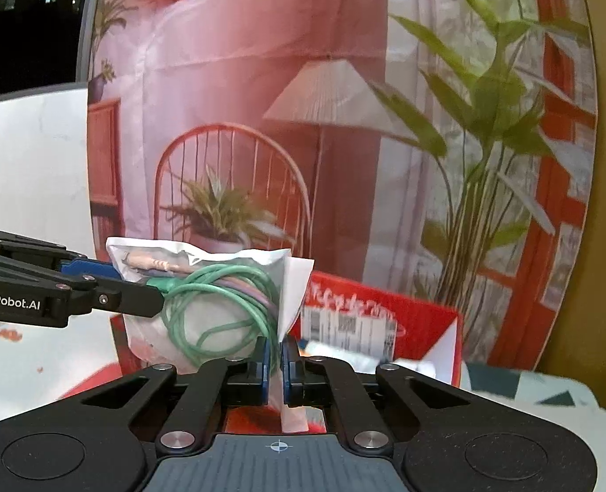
### By what amount is the spot at pixel column 334, row 158 deeper than the spot at pixel column 467, row 85 (cm)?
12.5

### By what amount is the spot at pixel column 386, row 237 deeper than the spot at pixel column 414, row 325 (cm)?
20.7

### By what amount is the spot at pixel column 344, row 252 deeper than the spot at pixel column 481, row 105 (cm)?
17.3

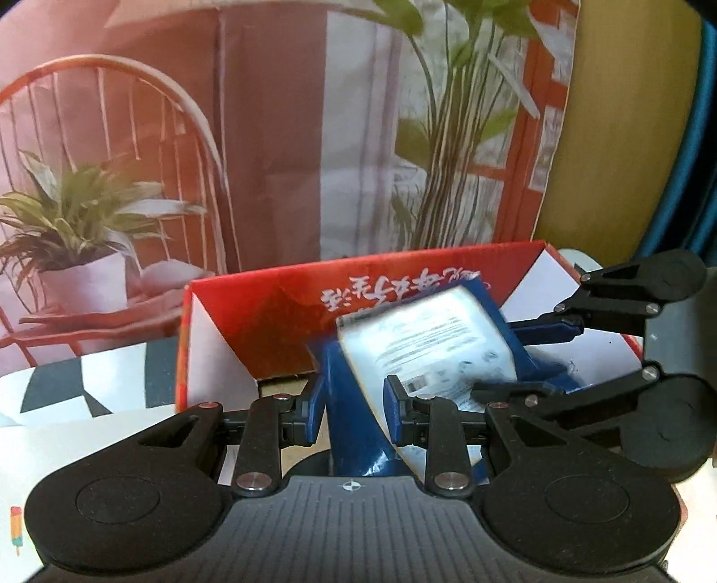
### By what amount is the spot at pixel column 447, row 28 deeper than the spot at pixel column 339, row 271 (cm)?
6.1

